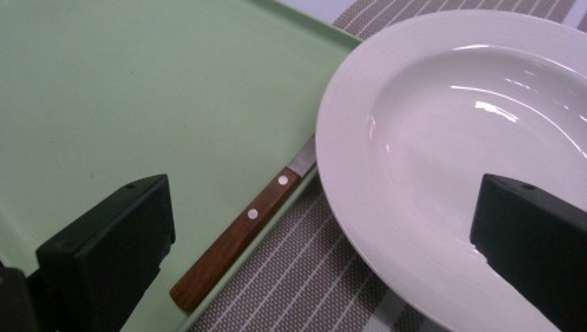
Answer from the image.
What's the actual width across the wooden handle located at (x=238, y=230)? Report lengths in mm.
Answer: Roughly 16 mm
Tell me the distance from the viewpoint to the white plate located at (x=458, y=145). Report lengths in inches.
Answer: Roughly 8 in
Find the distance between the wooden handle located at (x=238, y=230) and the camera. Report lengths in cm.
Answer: Roughly 17 cm
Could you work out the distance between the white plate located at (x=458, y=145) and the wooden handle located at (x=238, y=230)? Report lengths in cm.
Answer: Roughly 15 cm
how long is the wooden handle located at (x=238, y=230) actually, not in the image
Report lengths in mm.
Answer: Roughly 98 mm
